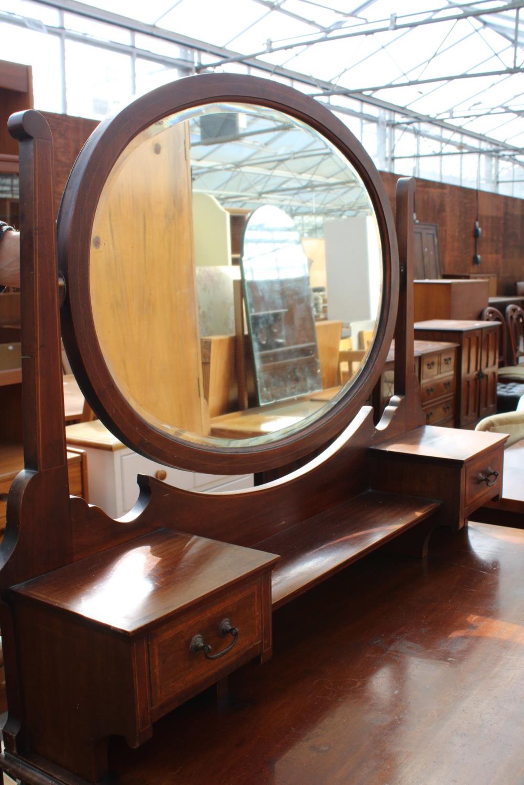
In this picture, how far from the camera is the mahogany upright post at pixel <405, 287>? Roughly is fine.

About 207 cm.

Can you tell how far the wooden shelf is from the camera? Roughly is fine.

About 175 cm.

